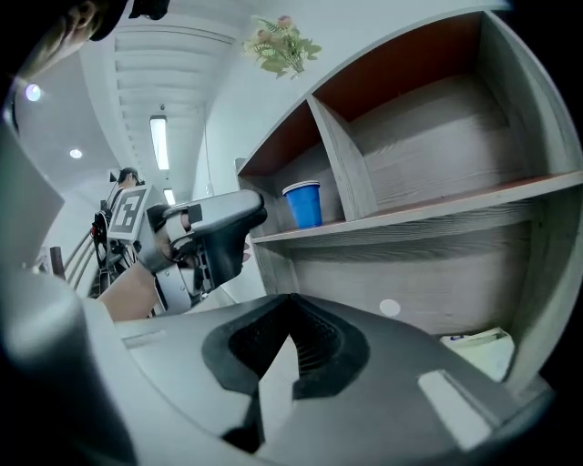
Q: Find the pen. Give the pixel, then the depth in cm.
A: No pen in view
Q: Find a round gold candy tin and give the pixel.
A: Can't see any round gold candy tin
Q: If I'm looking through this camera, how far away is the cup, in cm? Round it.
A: 24
